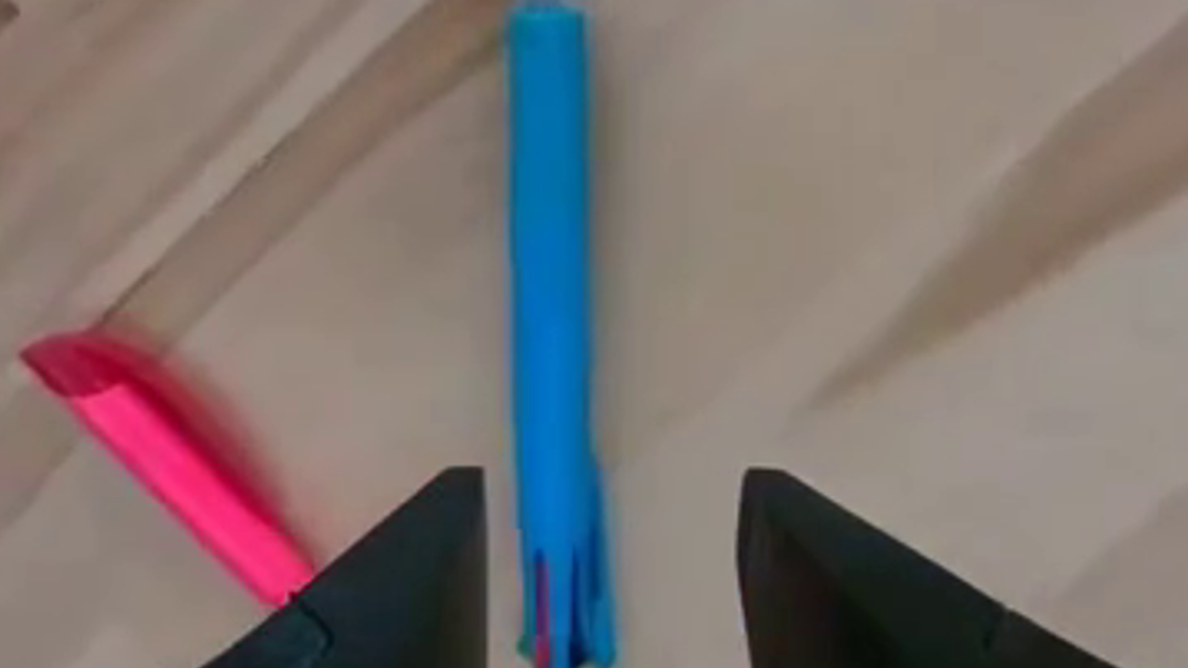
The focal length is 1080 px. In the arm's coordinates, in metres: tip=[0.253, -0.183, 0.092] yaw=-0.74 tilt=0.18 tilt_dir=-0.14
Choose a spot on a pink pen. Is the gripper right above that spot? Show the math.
Pink pen: at (143, 415)
Spot straight below the gripper: (517, 332)
Gap right in the picture ≈ -0.066 m
Gap up in the picture ≈ -0.015 m
Picture right, in the arm's axes = (cos(yaw), sin(yaw)) = (cos(-0.74), sin(-0.74)) = (0.738, -0.674)
Picture up, in the arm's axes = (-sin(yaw), cos(yaw)) = (0.674, 0.738)
Move = gap right × picture right + gap up × picture up = -0.066 × (0.738, -0.674) + (-0.015) × (0.674, 0.738) = (-0.059, 0.033) m
New position = tip + move = (0.253, -0.183) + (-0.059, 0.033) = (0.194, -0.150) m
Distance to move = √((-0.059)² + 0.033²) = 0.068 m
Lined up (within 0.02 m)? 0.068 ≥ 0.02, so no
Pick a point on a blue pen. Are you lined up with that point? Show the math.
Blue pen: at (570, 643)
Spot straight below the gripper: (517, 332)
Gap right in the picture ≈ 0.010 m
Gap up in the picture ≈ -0.064 m
Picture right, in the arm's axes = (cos(yaw), sin(yaw)) = (cos(-0.74), sin(-0.74)) = (0.738, -0.674)
Picture up, in the arm's axes = (-sin(yaw), cos(yaw)) = (0.674, 0.738)
Move = gap right × picture right + gap up × picture up = 0.010 × (0.738, -0.674) + (-0.064) × (0.674, 0.738) = (-0.036, -0.054) m
New position = tip + move = (0.253, -0.183) + (-0.036, -0.054) = (0.217, -0.237) m
Distance to move = √((-0.036)² + (-0.054)²) = 0.065 m
Lined up (within 0.02 m)? 0.065 ≥ 0.02, so no
